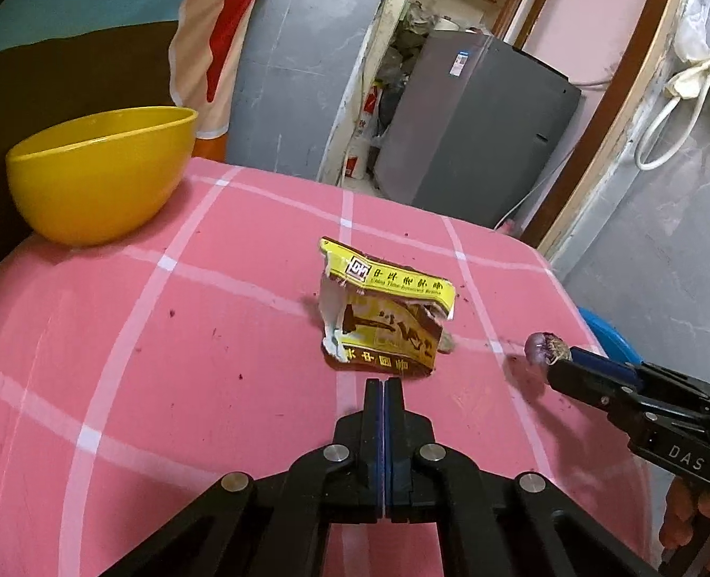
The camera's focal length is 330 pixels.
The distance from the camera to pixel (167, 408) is 10.7 centimeters.
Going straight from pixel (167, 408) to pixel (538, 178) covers 137.5 centimeters.
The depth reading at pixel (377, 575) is 8.0 centimeters.
